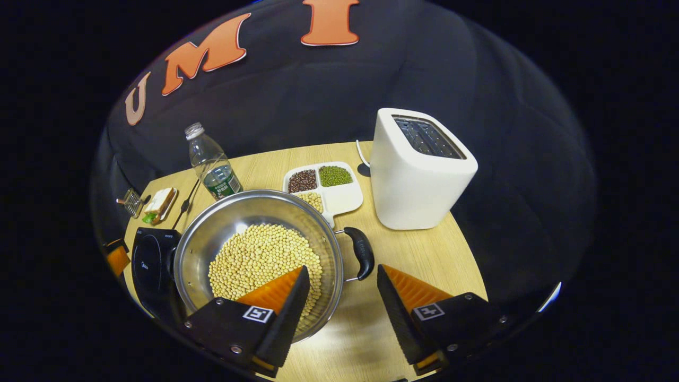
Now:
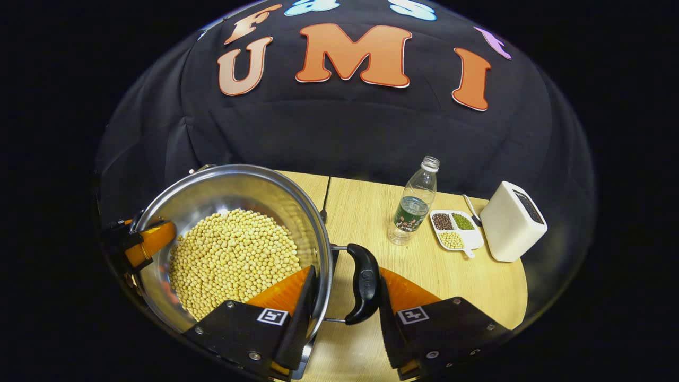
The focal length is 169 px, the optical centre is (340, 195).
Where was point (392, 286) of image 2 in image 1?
on the gripper
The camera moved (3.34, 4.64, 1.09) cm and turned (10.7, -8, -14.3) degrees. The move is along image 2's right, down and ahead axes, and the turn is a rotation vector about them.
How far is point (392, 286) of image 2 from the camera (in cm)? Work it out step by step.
Match in image 1: it moves with the camera, so can't triangulate
Depth by eye ≈ 9.5 cm
